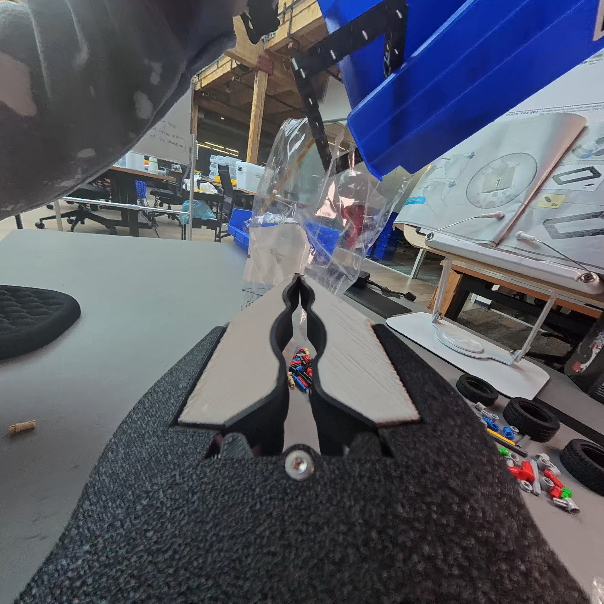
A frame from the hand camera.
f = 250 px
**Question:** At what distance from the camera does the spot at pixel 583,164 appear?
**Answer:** Seen from the camera, the spot at pixel 583,164 lies at a depth of 315 mm.

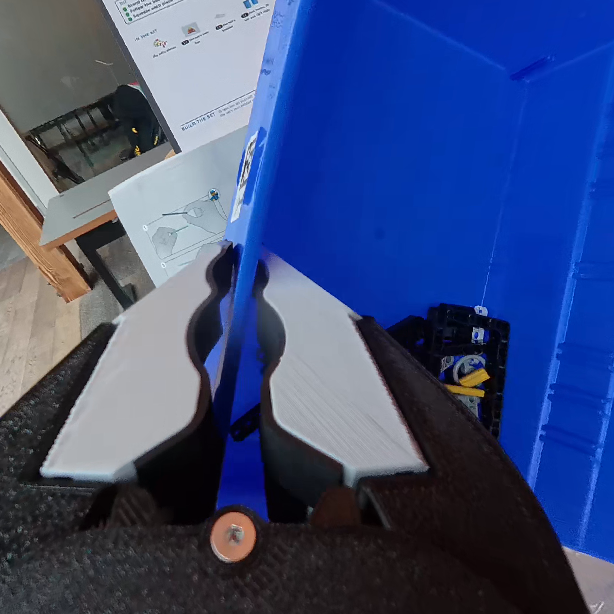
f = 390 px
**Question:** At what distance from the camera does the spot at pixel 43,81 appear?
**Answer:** Seen from the camera, the spot at pixel 43,81 lies at a depth of 2732 mm.

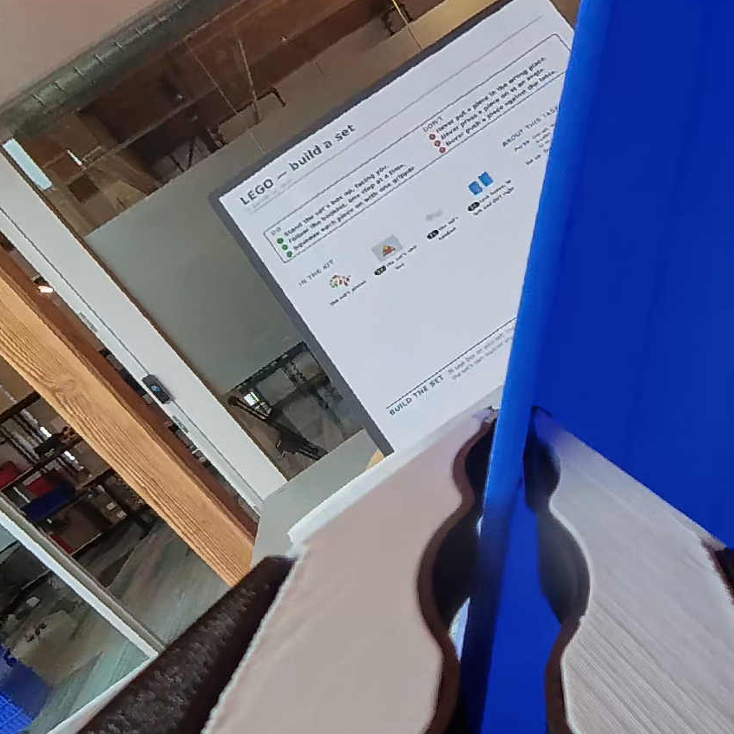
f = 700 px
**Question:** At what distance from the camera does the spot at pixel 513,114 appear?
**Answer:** Seen from the camera, the spot at pixel 513,114 lies at a depth of 531 mm.

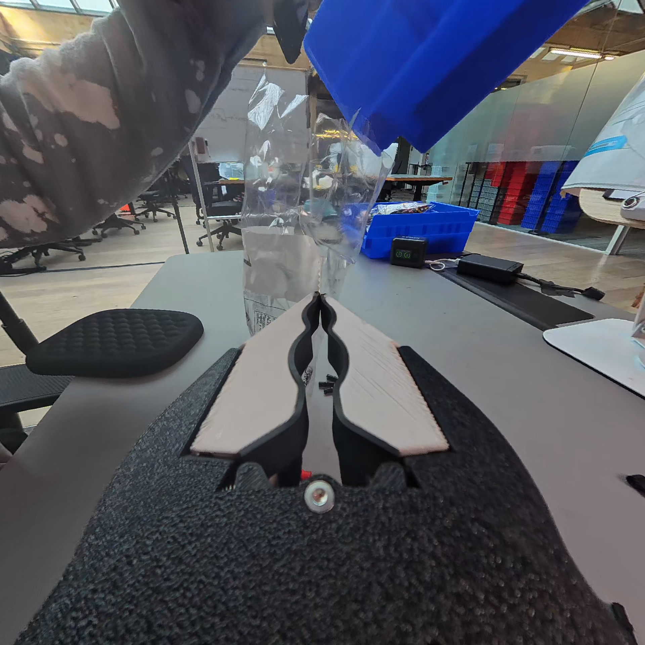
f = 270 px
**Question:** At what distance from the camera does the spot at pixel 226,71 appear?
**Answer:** Seen from the camera, the spot at pixel 226,71 lies at a depth of 273 mm.

